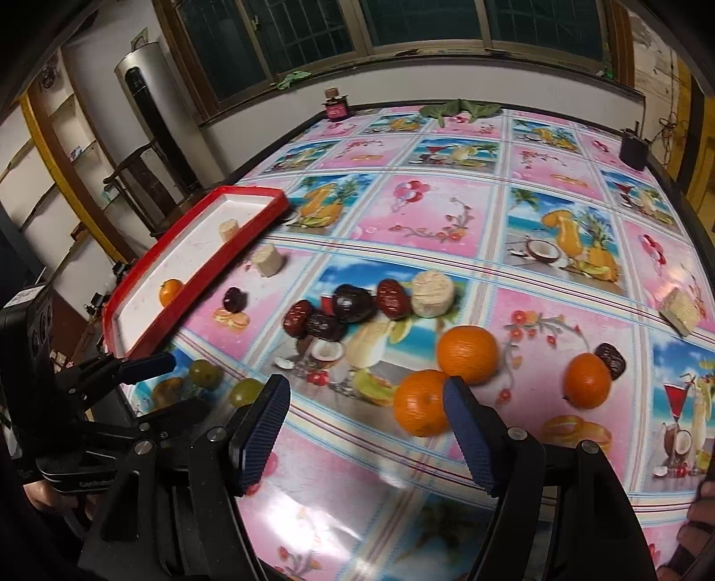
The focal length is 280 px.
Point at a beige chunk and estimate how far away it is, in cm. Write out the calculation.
Location: (433, 289)
Edge pixels: (432, 317), (434, 270)
Apparent size = √((434 - 432)² + (317 - 270)²) = 47 px
True size ≈ 3.3 cm
Distance from the camera = focal length · true size / apparent size = 280 · 3.3 / 47 = 19.7 cm
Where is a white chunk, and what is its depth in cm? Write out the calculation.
Location: (267, 259)
Edge pixels: (257, 269), (278, 251)
Apparent size = √((278 - 257)² + (269 - 251)²) = 28 px
True size ≈ 2.6 cm
Distance from the camera = focal length · true size / apparent size = 280 · 2.6 / 28 = 26.0 cm
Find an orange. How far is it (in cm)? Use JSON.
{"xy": [468, 351], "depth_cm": 13.9}
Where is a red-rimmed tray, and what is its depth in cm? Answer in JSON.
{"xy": [192, 253], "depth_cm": 33.6}
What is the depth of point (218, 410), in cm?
18.2
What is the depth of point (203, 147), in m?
1.525
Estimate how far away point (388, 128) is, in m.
0.451
